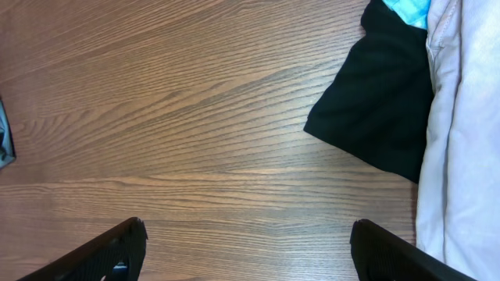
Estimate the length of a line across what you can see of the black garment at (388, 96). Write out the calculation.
Actual size ≈ 13.6 cm
Edge pixels: (358, 157), (422, 29)
Size in the image = sqrt((422 - 358)^2 + (157 - 29)^2) = 143 px
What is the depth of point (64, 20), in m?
0.420
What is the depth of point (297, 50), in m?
0.294
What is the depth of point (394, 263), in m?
0.068
